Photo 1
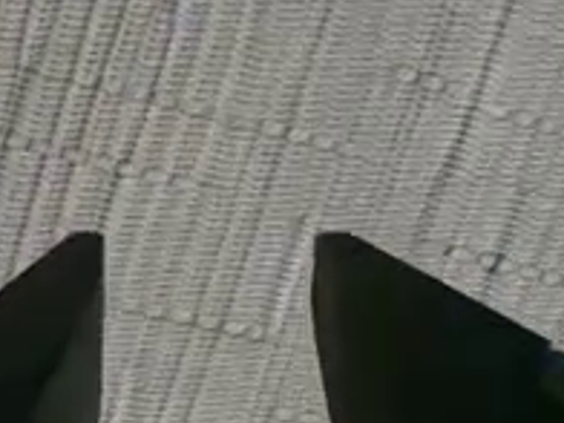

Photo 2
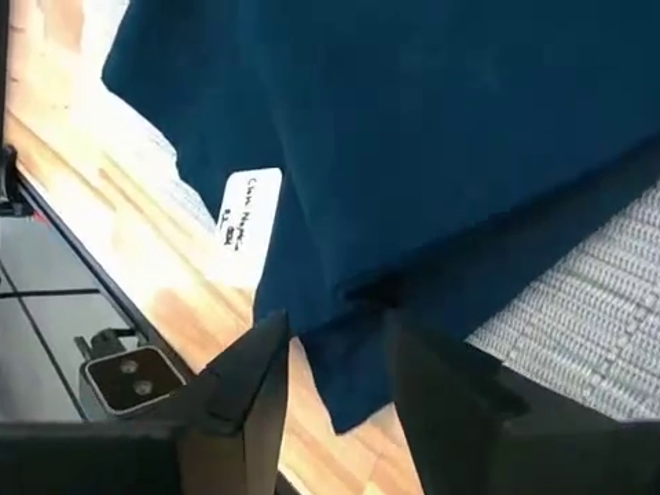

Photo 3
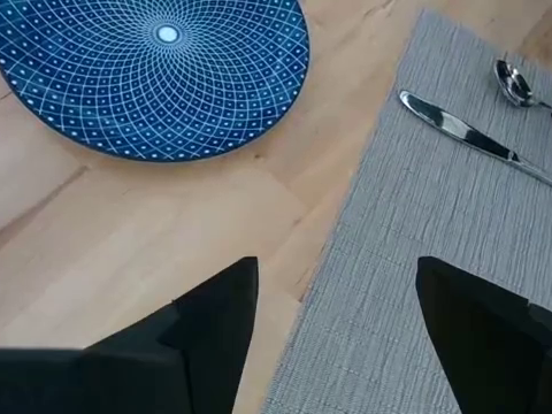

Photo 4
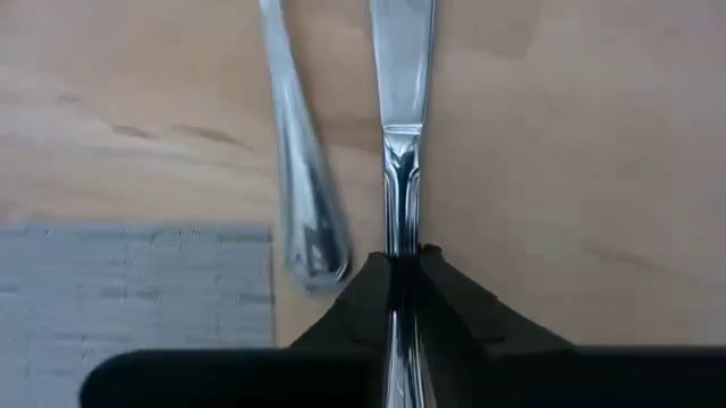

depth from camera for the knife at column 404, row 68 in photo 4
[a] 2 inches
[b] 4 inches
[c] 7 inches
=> [b] 4 inches
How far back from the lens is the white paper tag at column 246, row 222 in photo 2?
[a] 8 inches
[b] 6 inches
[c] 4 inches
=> [a] 8 inches
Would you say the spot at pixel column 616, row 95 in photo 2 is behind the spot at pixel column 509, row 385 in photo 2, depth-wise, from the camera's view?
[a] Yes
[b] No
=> [a] Yes
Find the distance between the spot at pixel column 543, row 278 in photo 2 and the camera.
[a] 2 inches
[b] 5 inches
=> [b] 5 inches
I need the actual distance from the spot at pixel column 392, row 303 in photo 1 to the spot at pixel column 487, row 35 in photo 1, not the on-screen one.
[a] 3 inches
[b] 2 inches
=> [a] 3 inches
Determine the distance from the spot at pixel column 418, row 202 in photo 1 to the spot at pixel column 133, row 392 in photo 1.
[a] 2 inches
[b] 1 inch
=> [a] 2 inches
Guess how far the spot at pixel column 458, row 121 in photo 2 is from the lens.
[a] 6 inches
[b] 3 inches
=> [a] 6 inches
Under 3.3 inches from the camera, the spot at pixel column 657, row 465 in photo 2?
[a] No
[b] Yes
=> [b] Yes
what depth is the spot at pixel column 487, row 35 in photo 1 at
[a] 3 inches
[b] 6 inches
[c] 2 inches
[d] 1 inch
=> [b] 6 inches
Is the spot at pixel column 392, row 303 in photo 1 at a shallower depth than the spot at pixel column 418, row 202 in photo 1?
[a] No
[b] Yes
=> [b] Yes
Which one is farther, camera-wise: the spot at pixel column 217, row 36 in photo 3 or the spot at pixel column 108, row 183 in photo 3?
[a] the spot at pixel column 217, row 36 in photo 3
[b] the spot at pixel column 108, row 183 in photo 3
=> [a] the spot at pixel column 217, row 36 in photo 3
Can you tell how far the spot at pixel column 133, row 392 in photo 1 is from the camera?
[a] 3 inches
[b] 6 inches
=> [b] 6 inches
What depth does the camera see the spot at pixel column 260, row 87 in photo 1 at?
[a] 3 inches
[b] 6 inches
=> [b] 6 inches
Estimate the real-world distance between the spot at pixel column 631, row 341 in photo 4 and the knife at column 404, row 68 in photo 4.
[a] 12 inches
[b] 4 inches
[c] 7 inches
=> [b] 4 inches
